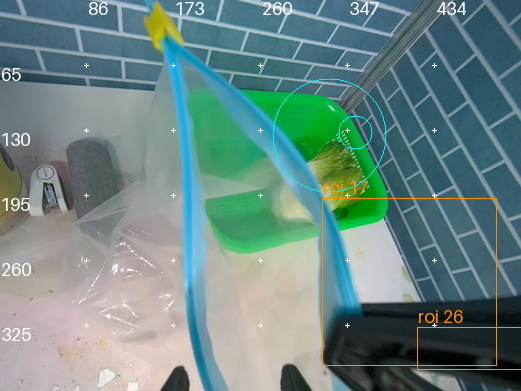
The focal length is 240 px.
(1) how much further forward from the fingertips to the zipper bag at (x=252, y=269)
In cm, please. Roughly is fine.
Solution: 29
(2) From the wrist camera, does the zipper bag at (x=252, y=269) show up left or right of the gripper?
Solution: right
